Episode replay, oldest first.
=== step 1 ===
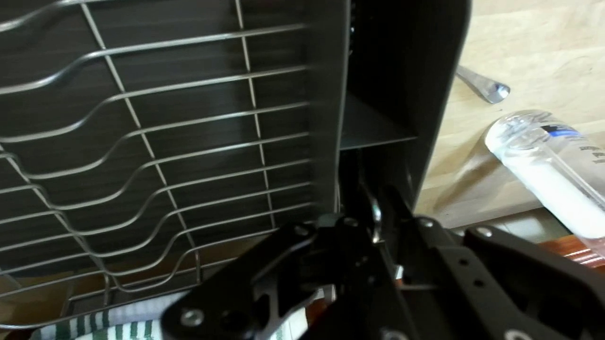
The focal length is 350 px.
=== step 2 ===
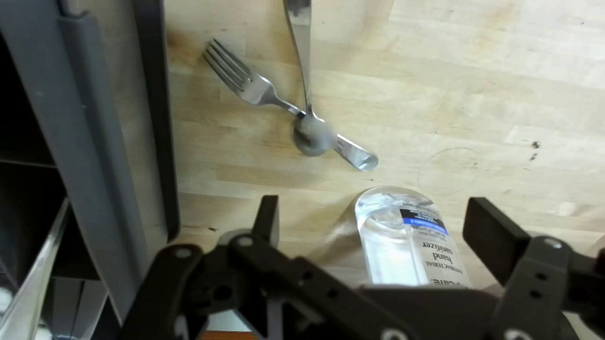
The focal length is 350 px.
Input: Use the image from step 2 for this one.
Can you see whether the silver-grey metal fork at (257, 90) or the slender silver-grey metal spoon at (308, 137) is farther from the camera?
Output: the slender silver-grey metal spoon
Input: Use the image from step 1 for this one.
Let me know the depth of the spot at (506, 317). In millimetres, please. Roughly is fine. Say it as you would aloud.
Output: seventy-four millimetres
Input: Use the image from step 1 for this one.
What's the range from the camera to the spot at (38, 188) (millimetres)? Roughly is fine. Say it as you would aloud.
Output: two hundred fifty-nine millimetres
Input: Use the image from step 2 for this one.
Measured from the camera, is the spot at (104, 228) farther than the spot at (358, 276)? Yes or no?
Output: no
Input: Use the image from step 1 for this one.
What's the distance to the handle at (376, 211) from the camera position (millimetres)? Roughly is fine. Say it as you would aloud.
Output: one hundred sixty-three millimetres
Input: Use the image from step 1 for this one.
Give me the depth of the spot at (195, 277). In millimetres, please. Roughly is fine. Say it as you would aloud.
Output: three hundred fifty-six millimetres
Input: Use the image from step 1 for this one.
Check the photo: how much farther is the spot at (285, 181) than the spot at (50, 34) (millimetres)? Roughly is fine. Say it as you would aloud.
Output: one hundred thirty-three millimetres
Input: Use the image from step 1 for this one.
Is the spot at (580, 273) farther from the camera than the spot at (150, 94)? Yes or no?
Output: no
